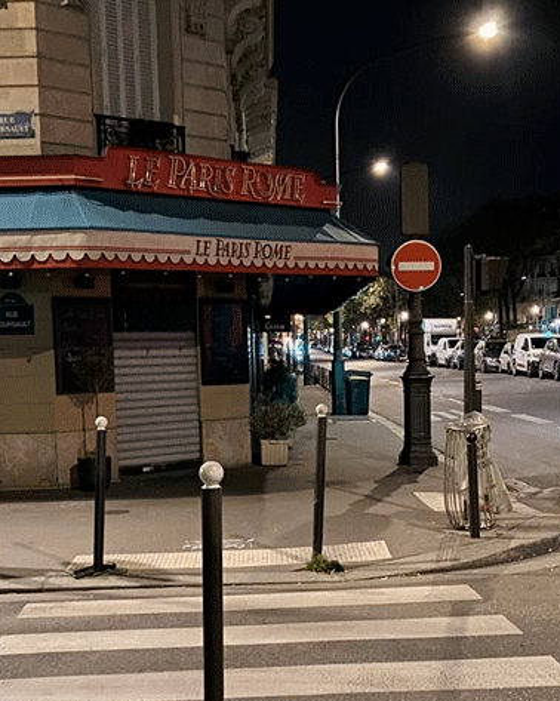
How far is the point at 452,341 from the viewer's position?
6444 cm

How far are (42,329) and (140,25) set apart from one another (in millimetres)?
4564

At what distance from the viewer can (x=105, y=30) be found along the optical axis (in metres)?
15.7

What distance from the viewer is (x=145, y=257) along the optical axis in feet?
43.9

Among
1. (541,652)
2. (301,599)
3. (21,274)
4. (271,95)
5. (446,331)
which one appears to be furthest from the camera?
(446,331)

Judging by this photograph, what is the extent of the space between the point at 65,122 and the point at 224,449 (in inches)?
196

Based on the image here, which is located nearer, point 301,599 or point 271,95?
point 301,599

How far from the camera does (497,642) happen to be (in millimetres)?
6898

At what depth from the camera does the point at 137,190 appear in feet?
46.8

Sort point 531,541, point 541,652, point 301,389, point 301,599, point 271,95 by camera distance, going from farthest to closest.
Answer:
point 301,389 → point 271,95 → point 531,541 → point 301,599 → point 541,652

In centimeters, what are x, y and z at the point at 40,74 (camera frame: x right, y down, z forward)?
(-299, -343, 1468)

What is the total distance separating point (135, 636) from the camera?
726 centimetres

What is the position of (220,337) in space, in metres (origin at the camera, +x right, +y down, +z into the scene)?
(-0.85, -0.18, 16.25)

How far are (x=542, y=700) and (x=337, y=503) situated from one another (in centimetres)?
756

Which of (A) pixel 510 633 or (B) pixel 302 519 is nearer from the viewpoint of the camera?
(A) pixel 510 633

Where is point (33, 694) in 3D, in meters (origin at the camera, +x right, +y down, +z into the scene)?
(-1.32, 1.84, 6.03)

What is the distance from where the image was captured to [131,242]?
13.3 metres

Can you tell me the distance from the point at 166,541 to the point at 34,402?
436 centimetres

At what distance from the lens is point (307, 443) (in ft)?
68.4

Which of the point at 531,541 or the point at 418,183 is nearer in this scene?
the point at 531,541

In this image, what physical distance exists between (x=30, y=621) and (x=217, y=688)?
12.4 feet

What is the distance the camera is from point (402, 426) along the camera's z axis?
85.3ft

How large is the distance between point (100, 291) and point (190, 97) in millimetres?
3316
